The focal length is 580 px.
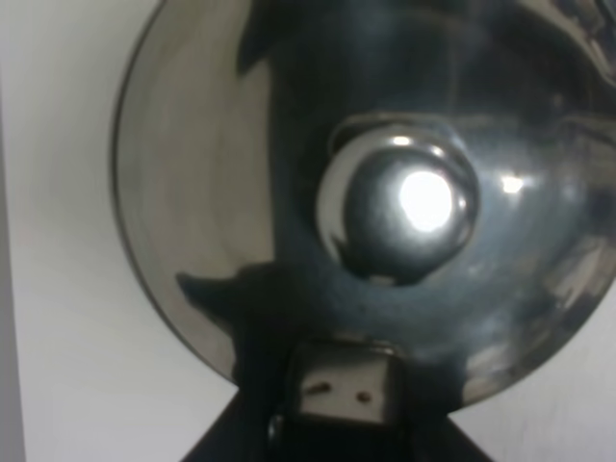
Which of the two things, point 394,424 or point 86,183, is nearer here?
point 394,424

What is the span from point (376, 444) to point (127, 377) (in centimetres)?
26.5

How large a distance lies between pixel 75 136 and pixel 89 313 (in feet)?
0.32

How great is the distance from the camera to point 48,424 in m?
0.35

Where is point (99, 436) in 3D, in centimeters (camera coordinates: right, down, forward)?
(-12.3, 11.5, 33.8)

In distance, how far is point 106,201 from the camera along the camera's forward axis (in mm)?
310

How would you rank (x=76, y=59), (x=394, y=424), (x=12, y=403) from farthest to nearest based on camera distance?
(x=12, y=403) → (x=76, y=59) → (x=394, y=424)

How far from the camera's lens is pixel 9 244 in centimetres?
33.1

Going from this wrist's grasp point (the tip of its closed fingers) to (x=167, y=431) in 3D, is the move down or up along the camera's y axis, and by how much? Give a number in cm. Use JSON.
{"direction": "down", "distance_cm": 7.8}

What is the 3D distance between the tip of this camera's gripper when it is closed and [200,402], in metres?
0.21

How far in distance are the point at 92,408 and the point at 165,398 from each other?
0.158 feet

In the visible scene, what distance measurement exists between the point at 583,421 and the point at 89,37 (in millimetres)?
296

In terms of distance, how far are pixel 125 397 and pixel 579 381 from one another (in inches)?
9.19

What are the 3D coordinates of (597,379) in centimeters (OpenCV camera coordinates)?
(12.2, 6.2, 25.3)

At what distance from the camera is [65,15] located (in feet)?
0.98

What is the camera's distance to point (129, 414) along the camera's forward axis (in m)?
0.33

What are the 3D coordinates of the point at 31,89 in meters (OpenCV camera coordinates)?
(-0.149, -0.077, 0.312)

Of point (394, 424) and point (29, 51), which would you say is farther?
point (29, 51)

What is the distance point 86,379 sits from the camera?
33.4 cm

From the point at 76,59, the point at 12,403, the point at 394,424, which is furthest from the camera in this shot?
the point at 12,403

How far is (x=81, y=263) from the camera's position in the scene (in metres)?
0.32

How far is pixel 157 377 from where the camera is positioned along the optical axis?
0.32 meters

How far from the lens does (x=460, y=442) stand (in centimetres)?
8.7

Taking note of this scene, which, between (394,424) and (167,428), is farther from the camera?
(167,428)

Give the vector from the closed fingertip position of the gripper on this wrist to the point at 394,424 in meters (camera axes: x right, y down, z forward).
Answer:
(0.009, 0.000, -0.032)

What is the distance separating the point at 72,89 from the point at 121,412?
178 millimetres

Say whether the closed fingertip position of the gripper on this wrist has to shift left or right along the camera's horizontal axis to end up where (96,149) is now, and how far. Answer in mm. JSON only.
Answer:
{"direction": "left", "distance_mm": 117}
